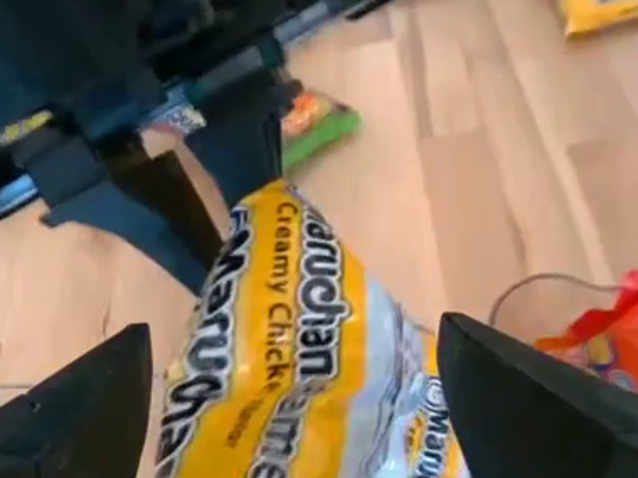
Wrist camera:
Operator: How far into the scene is the point at (632,387), counting from the camera? In m, please. Number only.
Robot: 0.231
Operator: How far into the scene is the point at (591,46), counting from the camera? In m, please. Number only.
Robot: 0.447
Operator: How far into the scene is the point at (280,46), counting from the camera? In m, please. Number only.
Robot: 0.161
